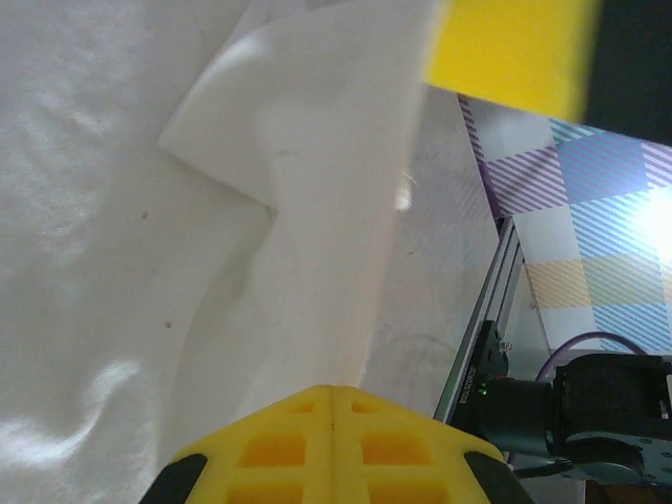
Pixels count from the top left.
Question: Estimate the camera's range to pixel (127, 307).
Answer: 5.7 inches

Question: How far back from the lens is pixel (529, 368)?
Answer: 22.6 inches

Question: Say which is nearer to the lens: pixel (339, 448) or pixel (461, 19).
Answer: pixel (339, 448)

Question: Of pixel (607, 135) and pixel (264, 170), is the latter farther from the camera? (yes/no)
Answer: no

